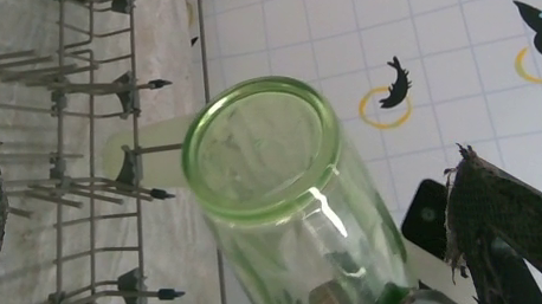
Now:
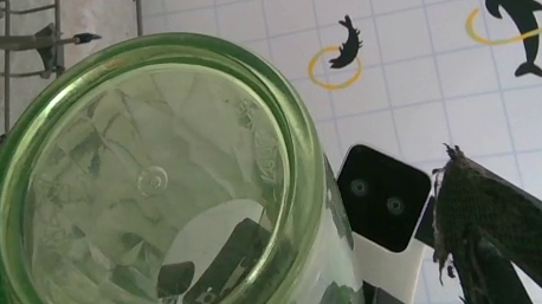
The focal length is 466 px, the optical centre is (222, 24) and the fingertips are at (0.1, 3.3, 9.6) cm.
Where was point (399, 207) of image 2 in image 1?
[432, 216]
